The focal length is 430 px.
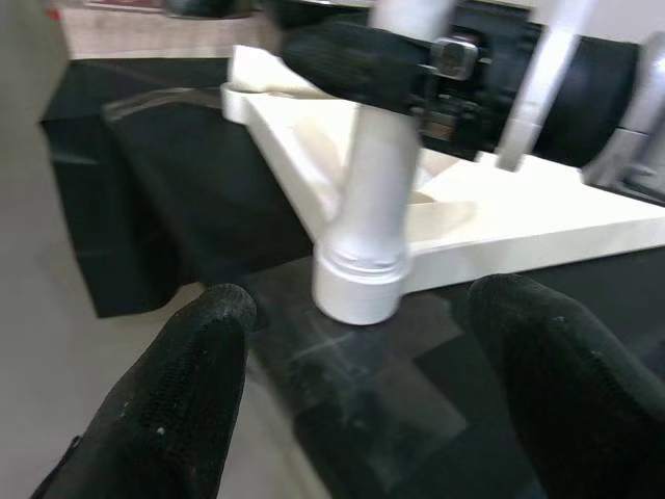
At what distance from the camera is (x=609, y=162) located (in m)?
0.14

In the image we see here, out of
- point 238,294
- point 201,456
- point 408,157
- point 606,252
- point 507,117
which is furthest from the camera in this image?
point 606,252

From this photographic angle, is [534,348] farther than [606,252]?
No

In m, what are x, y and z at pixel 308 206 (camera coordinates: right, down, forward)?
(-0.020, -0.031, 0.295)

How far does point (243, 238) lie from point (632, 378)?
0.854 ft

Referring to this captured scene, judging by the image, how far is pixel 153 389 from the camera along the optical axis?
2.47 inches

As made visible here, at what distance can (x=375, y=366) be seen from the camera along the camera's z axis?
0.737ft

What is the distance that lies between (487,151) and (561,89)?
0.03m

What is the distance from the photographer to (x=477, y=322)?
0.10m

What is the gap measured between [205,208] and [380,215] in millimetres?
167

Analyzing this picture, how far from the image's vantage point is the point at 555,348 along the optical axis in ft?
0.23

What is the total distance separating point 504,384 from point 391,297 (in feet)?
0.50

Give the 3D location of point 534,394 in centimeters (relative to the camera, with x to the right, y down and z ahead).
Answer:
(3.4, 2.5, 7.4)

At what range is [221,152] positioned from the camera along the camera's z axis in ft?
1.31

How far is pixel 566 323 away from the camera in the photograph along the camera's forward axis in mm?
70

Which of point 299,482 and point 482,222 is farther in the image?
point 482,222

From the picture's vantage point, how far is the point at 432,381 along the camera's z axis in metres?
0.22

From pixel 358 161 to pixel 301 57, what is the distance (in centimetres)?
5.4

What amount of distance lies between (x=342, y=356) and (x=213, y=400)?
0.16 metres

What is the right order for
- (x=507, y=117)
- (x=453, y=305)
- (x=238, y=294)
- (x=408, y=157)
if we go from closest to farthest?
(x=238, y=294) → (x=507, y=117) → (x=408, y=157) → (x=453, y=305)

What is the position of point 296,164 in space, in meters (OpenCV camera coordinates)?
(-0.029, -0.062, 0.306)

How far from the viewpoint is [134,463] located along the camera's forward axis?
55 mm

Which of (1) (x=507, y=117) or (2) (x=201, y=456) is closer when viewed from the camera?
(2) (x=201, y=456)
